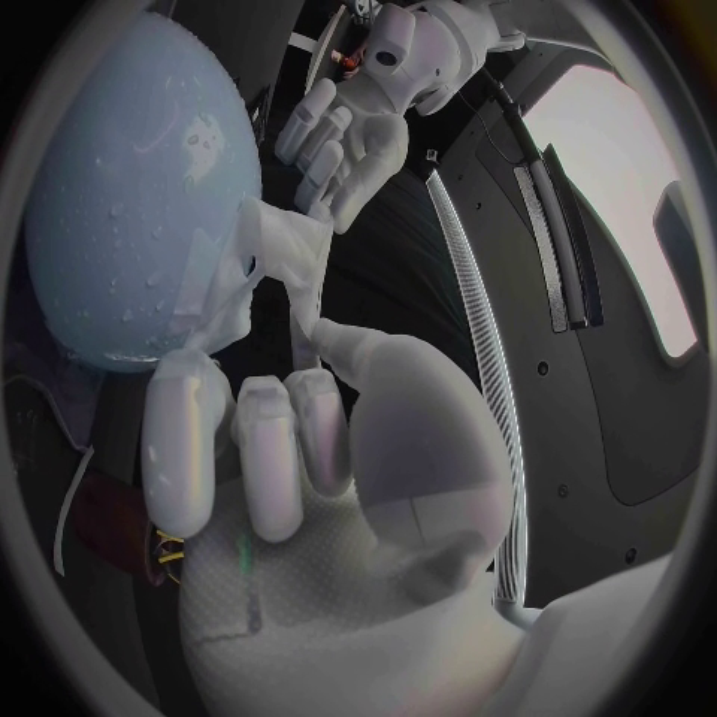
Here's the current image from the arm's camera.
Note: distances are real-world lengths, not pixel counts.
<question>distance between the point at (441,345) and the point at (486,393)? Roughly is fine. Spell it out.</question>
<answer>Four hundred forty-seven millimetres.</answer>
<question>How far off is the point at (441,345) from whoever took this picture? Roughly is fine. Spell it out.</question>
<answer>One thousand one hundred forty millimetres.</answer>
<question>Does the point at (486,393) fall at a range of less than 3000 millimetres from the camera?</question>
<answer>Yep.</answer>
